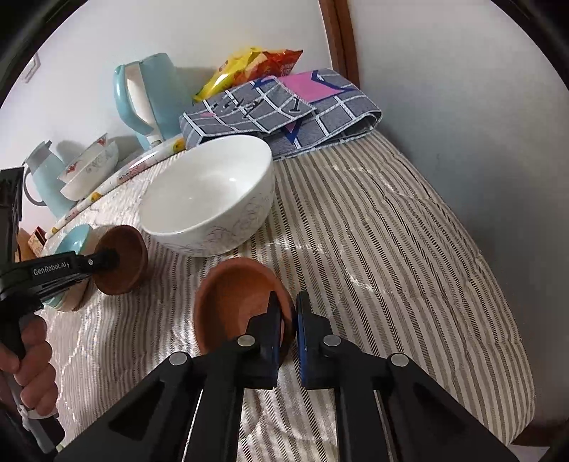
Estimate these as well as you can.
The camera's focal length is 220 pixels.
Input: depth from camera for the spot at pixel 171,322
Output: 15.4 cm
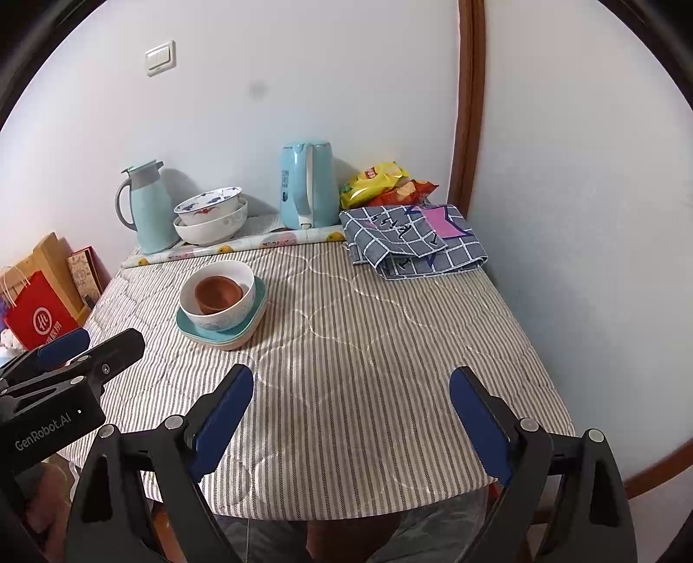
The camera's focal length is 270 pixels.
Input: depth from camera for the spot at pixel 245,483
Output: 22.4 cm
